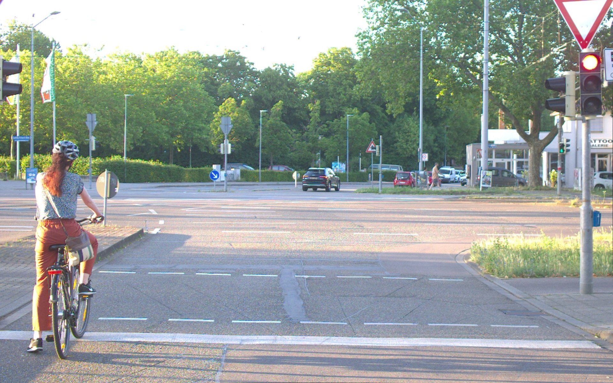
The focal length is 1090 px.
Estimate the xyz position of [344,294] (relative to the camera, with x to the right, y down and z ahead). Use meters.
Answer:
(0.52, 1.36, 14.12)

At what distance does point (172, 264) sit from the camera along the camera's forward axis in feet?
56.5

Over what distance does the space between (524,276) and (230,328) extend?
22.3 feet

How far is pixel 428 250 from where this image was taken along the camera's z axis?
2145cm

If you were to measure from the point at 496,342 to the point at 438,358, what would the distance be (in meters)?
1.09

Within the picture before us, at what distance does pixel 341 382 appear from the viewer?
8277 millimetres

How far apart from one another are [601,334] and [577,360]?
66.2 inches

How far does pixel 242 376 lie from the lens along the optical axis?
8.40 m

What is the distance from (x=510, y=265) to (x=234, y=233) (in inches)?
343

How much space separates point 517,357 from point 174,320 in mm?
3774

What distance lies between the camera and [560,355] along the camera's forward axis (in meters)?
9.67

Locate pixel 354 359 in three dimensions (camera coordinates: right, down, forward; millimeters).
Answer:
(426, 1458, 9338)

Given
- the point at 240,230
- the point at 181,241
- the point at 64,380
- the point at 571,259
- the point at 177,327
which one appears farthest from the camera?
the point at 240,230

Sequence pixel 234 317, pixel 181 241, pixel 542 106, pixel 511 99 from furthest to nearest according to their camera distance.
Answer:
pixel 542 106 → pixel 511 99 → pixel 181 241 → pixel 234 317

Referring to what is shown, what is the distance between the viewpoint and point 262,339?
406 inches

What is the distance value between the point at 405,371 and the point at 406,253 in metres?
11.8

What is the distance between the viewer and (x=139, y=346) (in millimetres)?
9593

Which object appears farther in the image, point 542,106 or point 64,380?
point 542,106

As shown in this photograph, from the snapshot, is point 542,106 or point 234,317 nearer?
point 234,317

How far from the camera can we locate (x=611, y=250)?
19.8 metres

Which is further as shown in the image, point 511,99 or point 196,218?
point 511,99

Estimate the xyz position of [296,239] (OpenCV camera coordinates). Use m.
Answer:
(-0.18, 1.10, 23.54)

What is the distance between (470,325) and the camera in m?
11.6
